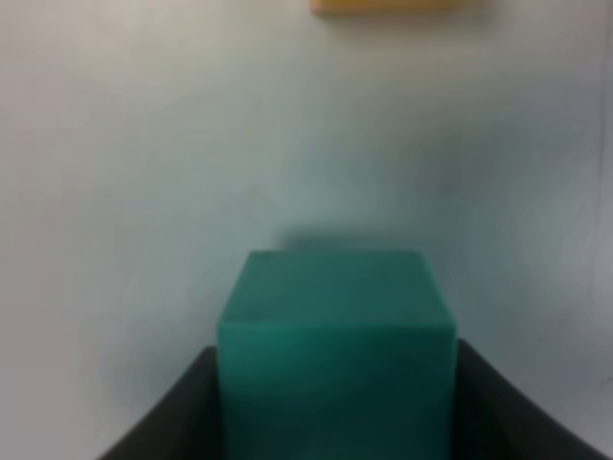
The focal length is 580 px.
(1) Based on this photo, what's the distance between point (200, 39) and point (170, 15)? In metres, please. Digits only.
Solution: 0.009
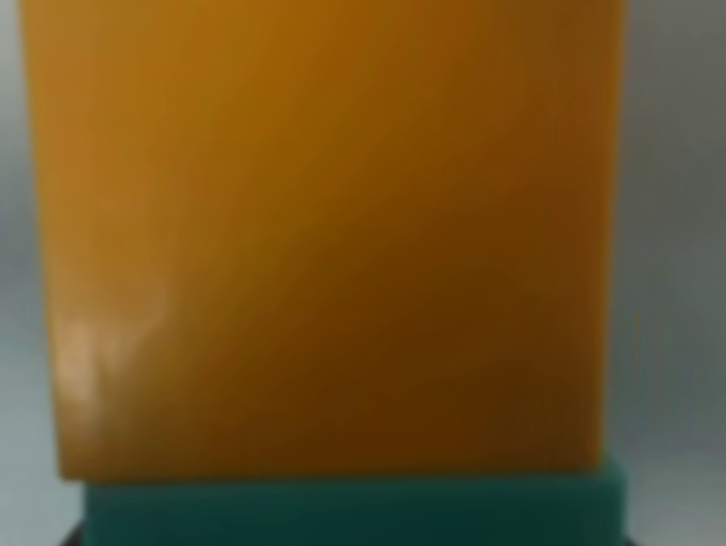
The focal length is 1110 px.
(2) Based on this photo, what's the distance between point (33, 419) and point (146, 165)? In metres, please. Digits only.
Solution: 0.072
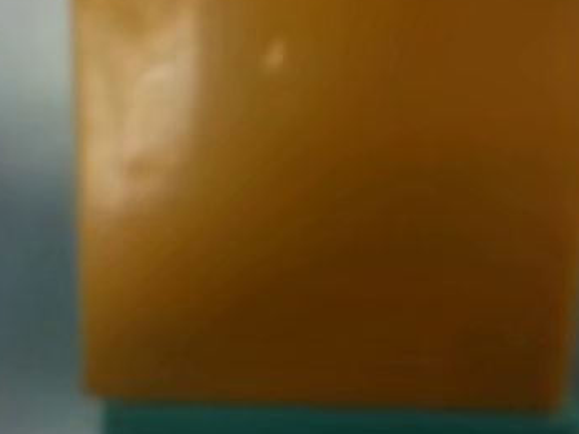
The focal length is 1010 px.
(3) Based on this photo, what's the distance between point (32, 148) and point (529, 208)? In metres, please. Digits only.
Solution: 0.058
